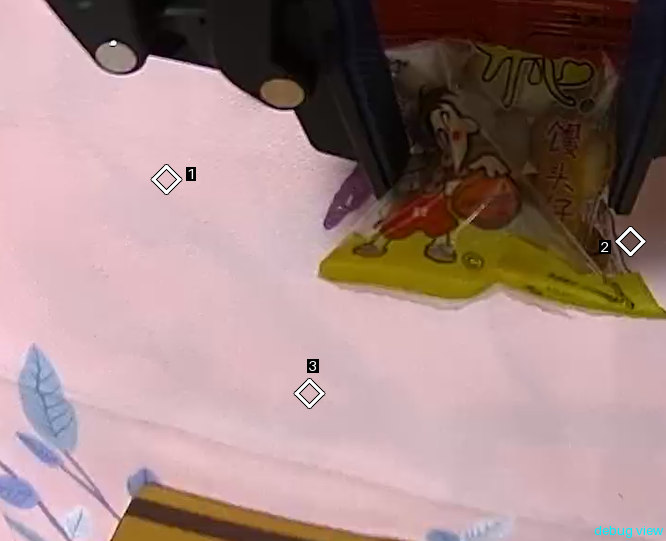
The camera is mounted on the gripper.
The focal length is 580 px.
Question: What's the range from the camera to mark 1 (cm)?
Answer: 15.6 centimeters

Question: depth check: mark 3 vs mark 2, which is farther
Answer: mark 3

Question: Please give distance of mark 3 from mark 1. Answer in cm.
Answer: 7.7 centimeters

